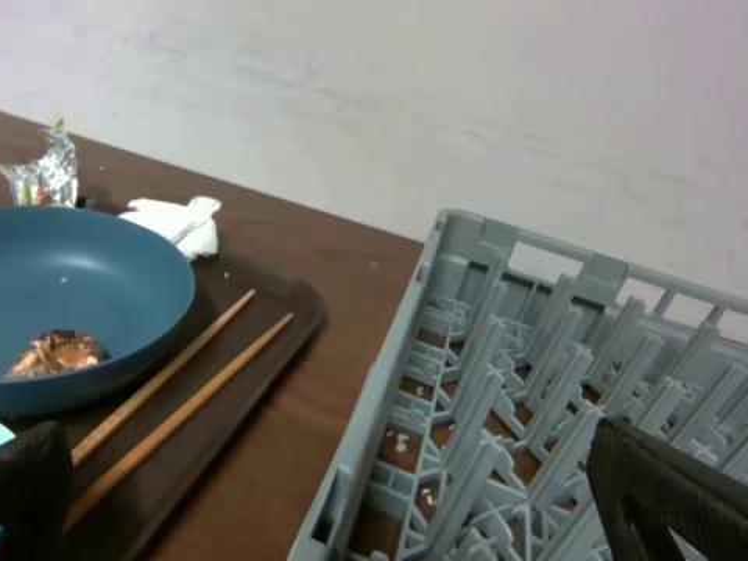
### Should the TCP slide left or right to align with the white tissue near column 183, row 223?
Left.

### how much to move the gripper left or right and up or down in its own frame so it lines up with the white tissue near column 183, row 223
Left: 14.0 cm; down: 7.7 cm.

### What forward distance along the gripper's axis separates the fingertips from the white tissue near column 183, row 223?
About 37.2 cm.

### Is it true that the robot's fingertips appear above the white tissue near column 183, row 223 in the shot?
No.

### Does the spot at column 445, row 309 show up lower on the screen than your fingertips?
No.

